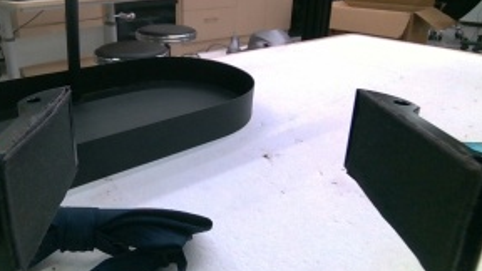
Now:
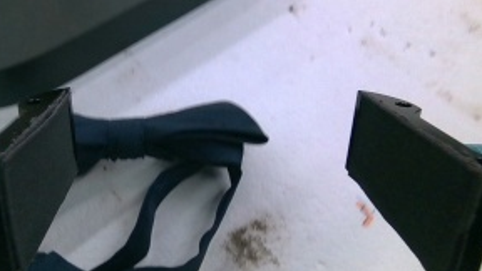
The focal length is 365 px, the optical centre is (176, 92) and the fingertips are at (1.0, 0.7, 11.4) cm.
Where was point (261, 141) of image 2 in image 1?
[207, 226]
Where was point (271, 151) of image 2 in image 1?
[231, 267]
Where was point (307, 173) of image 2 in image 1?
out of view
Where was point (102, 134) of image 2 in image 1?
[56, 218]
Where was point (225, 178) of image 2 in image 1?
out of view
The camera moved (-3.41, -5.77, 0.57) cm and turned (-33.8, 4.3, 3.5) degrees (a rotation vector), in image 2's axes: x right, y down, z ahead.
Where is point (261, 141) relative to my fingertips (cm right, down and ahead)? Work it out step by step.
In image 1: (207, 226)
Lens distortion: small
Corrected for the turn = (207, 226) rotated by (33.8, -4.3, -3.5) degrees = (179, 2)
Disparity in y = 2 - 141 = -139 px
Pixels from centre = 2 - 92 = -90 px
Depth = (focal length × move down - pixels from centre × move ahead) / disparity = (365 × (-5.77) - (-90) × 0.57) / (-139) = (-2106.05 - (-51.3)) / (-139) = -2054.75 / (-139) = 14.8 cm
Right of the camera = (x - centre x) × depth / focal length = (261 - 176) × 14.8 / 365 = 3.4 cm
Down from the camera = (y - centre y) × depth / focal length = (141 - 92) × 14.8 / 365 = 2.0 cm
Offset = (right, down, depth) - fingertips = (3.4, 2.0, 14.8) - (1.0, 0.7, 11.4) = (2.4, 1.3, 3.4) cm
Would closing now pinch that exact spot? no
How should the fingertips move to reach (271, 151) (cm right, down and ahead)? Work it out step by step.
In image 1: (231, 267)
Lens distortion: small
Corrected for the turn = (231, 267) rotated by (33.8, -4.3, -3.5) degrees = (202, 37)
Disparity in y = 37 - 151 = -114 px
Pixels from centre = 37 - 92 = -55 px
Depth = (focal length × move down - pixels from centre × move ahead) / disparity = (365 × (-5.77) - (-55) × 0.57) / (-114) = (-2106.05 - (-31.35)) / (-114) = -2074.7 / (-114) = 18.2 cm
Right of the camera = (x - centre x) × depth / focal length = (271 - 176) × 18.2 / 365 = 4.7 cm
Down from the camera = (y - centre y) × depth / focal length = (151 - 92) × 18.2 / 365 = 2.9 cm
Offset = (right, down, depth) - fingertips = (4.7, 2.9, 18.2) - (1.0, 0.7, 11.4) = (3.7, 2.2, 6.8) cm
Would closing now pinch that exact spot? no
